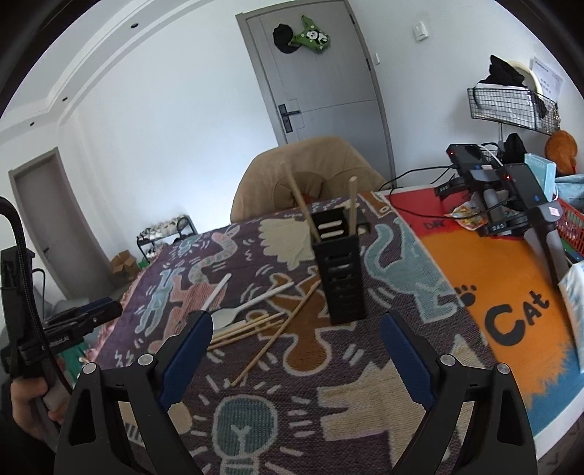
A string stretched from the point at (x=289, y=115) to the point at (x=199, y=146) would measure 0.79 metres.
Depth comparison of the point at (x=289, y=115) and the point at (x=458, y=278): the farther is the point at (x=289, y=115).
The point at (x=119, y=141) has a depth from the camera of 1.52 metres.
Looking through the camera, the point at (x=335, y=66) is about 1.25 metres away.
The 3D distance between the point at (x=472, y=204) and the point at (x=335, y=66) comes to 1.55 metres.
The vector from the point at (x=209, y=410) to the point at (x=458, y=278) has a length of 0.38 metres.
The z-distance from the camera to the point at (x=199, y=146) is 1.63 metres.
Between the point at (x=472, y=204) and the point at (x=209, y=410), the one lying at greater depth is the point at (x=472, y=204).
